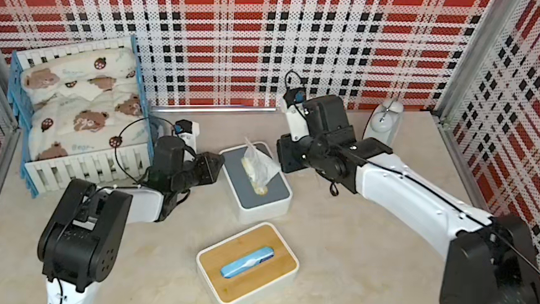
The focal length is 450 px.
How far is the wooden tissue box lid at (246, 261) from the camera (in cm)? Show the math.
True span ~ 17.6 cm
Endpoints: (206, 280), (285, 242)
Apparent span = sqrt((285 - 206)**2 + (280 - 242)**2) = 88 px
Distance = focal length * true span / apparent span = 450 * 17.6 / 88 = 90.0 cm
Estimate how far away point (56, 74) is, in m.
1.09
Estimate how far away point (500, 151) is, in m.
1.05
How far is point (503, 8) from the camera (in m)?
1.00
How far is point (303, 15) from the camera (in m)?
1.07
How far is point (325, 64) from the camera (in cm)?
118.9
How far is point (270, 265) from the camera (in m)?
0.90
